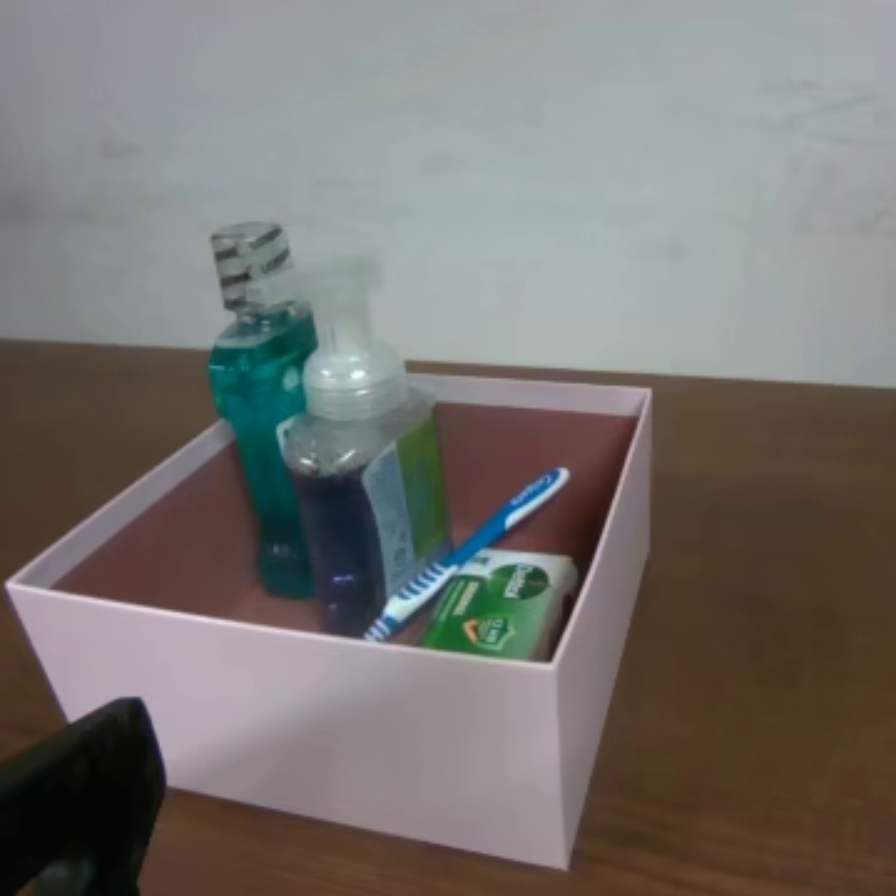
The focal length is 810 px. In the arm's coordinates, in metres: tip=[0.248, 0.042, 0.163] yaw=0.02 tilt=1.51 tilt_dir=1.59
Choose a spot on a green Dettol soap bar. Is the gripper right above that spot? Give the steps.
Green Dettol soap bar: pixel (513, 586)
Where the gripper would land: below the image
Error right in the image ≈ -0.022 m
Error up in the image ≈ 0.224 m
Image right, in the arm's axes = (cos(yaw), sin(yaw)) = (cos(0.02), sin(0.02)) = (1.000, 0.020)
Image up, in the arm's axes = (-sin(yaw), cos(yaw)) = (-0.020, 1.000)
Move = error right × image right + error up × image up = -0.022 × (1.000, 0.020) + 0.224 × (-0.020, 1.000) = (-0.026, 0.224) m
New position = tip + move = (0.248, 0.042) + (-0.026, 0.224) = (0.222, 0.266) m
Distance to move = √((-0.026)² + 0.224²) = 0.226 m
Lined up (within 0.02 m)? 0.226 ≥ 0.02, so no
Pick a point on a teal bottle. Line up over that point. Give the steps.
Teal bottle: pixel (265, 347)
Where the gripper would land: below the image
Error right in the image ≈ -0.125 m
Error up in the image ≈ 0.262 m
Image right, in the arm's axes = (cos(yaw), sin(yaw)) = (cos(0.02), sin(0.02)) = (1.000, 0.020)
Image up, in the arm's axes = (-sin(yaw), cos(yaw)) = (-0.020, 1.000)
Move = error right × image right + error up × image up = -0.125 × (1.000, 0.020) + 0.262 × (-0.020, 1.000) = (-0.130, 0.260) m
New position = tip + move = (0.248, 0.042) + (-0.130, 0.260) = (0.118, 0.302) m
Distance to move = √((-0.130)² + 0.260²) = 0.291 m
Lined up before moving (within 0.02 m)? 0.291 ≥ 0.02, so no
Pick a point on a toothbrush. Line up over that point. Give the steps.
Toothbrush: pixel (414, 596)
Where the gripper would land: below the image
Error right in the image ≈ -0.067 m
Error up in the image ≈ 0.224 m
Image right, in the arm's axes = (cos(yaw), sin(yaw)) = (cos(0.02), sin(0.02)) = (1.000, 0.020)
Image up, in the arm's axes = (-sin(yaw), cos(yaw)) = (-0.020, 1.000)
Move = error right × image right + error up × image up = -0.067 × (1.000, 0.020) + 0.224 × (-0.020, 1.000) = (-0.071, 0.223) m
New position = tip + move = (0.248, 0.042) + (-0.071, 0.223) = (0.177, 0.265) m
Distance to move = √((-0.071)² + 0.223²) = 0.234 m
Lined up before moving (within 0.02 m)? 0.234 ≥ 0.02, so no
